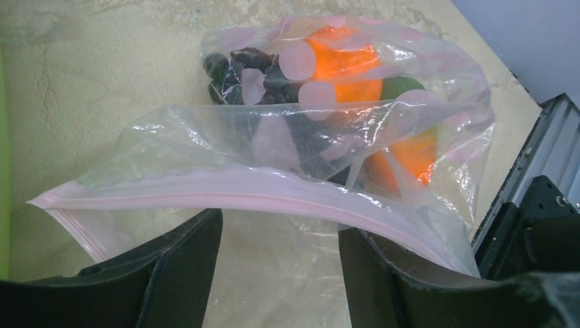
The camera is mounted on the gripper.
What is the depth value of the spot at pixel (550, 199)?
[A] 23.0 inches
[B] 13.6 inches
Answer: [B] 13.6 inches
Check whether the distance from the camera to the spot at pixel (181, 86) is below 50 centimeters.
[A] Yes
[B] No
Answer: [A] Yes
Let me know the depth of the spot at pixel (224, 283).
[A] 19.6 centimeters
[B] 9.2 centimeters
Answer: [A] 19.6 centimeters
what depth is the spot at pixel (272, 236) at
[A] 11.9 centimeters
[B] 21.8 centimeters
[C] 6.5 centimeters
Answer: [B] 21.8 centimeters
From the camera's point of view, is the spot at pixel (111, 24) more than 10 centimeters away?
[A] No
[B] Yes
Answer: [B] Yes
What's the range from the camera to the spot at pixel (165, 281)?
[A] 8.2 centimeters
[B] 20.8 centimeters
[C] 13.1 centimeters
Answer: [A] 8.2 centimeters
